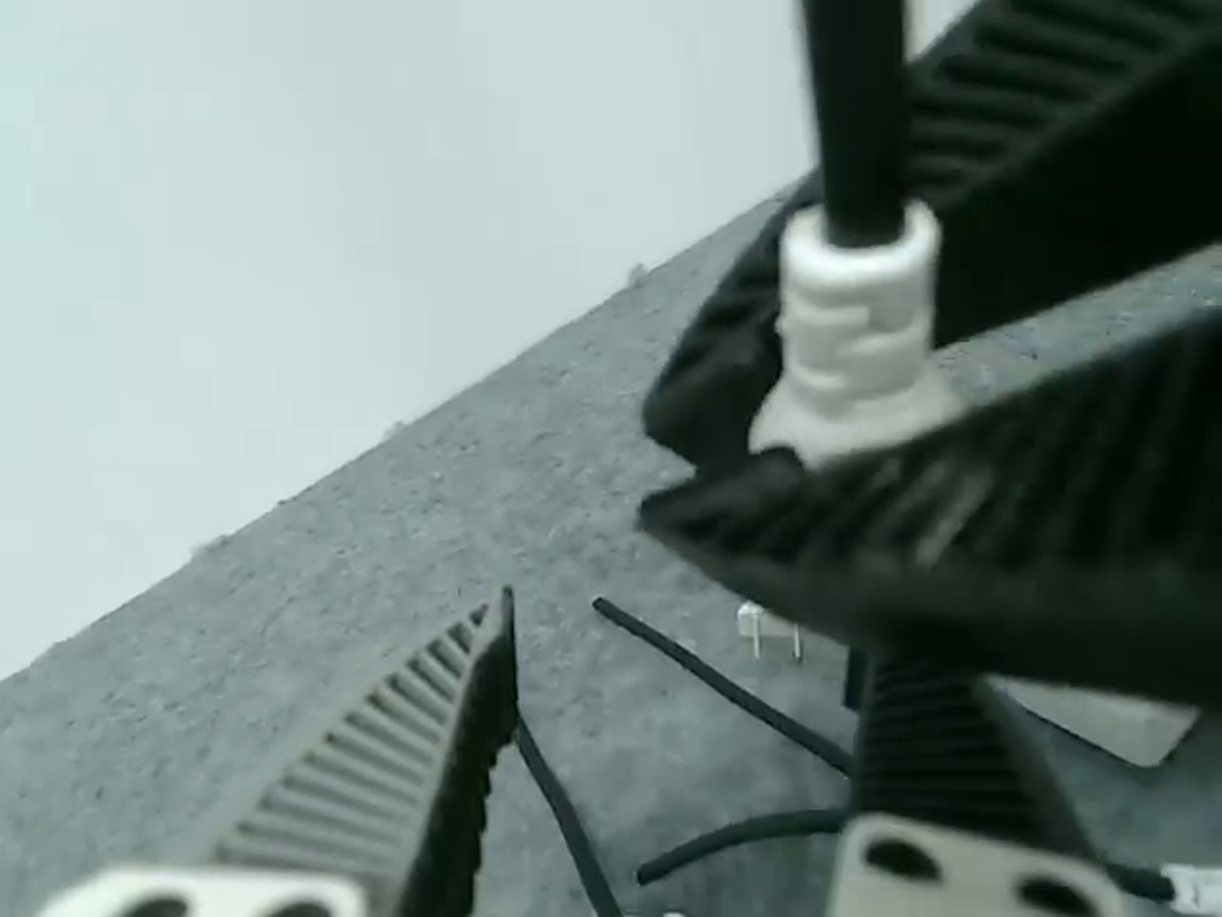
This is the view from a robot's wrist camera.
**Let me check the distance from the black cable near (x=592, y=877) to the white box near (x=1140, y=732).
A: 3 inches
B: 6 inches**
B

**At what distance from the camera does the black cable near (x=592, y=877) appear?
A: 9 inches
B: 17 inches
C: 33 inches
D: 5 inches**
A

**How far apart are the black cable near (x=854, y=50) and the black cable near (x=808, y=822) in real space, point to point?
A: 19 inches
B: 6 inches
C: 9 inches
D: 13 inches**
C

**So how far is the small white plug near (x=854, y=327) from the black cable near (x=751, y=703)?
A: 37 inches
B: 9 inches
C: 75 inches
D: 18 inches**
B

